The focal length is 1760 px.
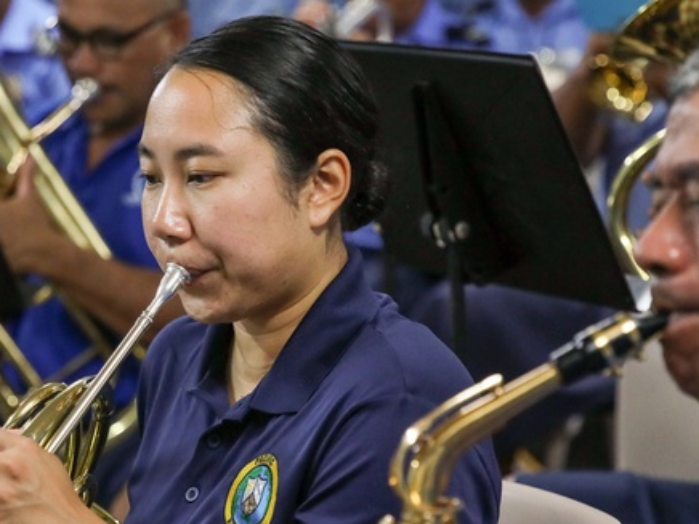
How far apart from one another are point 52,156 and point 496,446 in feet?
4.08

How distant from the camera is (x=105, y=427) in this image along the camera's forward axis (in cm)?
206

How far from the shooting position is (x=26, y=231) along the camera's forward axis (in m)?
3.61

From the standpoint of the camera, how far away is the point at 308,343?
1.92 meters

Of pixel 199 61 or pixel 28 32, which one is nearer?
pixel 199 61

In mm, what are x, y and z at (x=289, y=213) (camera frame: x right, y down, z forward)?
(-67, -53, 1952)

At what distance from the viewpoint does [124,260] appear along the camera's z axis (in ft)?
12.7

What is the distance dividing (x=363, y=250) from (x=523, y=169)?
140 centimetres

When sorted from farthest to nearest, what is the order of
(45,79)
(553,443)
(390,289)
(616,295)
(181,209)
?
(45,79)
(553,443)
(390,289)
(616,295)
(181,209)

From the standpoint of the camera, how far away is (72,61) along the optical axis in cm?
403

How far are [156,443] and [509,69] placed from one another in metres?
1.02

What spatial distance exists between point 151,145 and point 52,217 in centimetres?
181

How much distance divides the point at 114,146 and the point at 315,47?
2057 millimetres

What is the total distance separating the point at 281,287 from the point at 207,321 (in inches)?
3.6

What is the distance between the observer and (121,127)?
13.2ft

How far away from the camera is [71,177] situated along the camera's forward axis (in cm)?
406

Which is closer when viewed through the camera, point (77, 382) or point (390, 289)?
point (77, 382)

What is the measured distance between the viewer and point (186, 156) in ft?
6.37

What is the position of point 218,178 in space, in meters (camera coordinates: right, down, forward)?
(-0.14, -0.09, 1.93)

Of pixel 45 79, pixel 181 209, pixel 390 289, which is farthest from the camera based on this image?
pixel 45 79

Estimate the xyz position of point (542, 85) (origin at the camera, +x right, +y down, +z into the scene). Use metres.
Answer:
(0.30, -0.27, 2.75)

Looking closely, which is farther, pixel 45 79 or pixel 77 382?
pixel 45 79

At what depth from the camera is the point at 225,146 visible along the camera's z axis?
6.32ft
